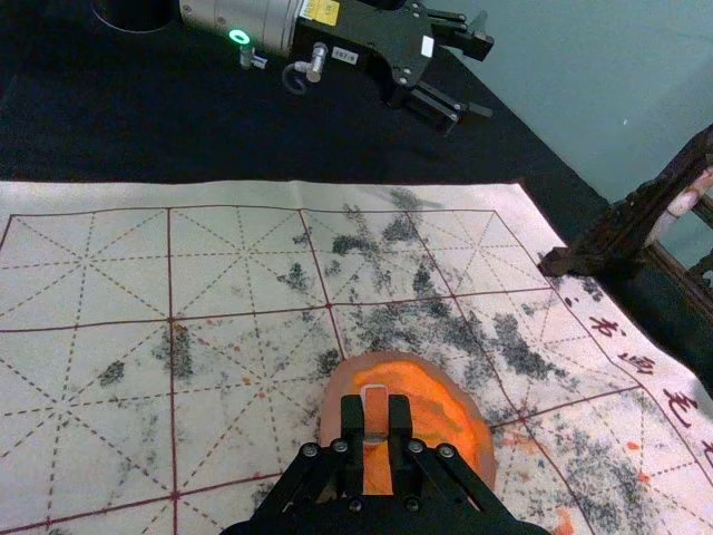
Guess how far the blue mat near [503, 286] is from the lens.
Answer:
I don't see any blue mat in this image.
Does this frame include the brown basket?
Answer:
nope
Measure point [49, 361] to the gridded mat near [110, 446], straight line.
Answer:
2.4 inches
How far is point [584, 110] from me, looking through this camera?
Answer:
20.4 inches
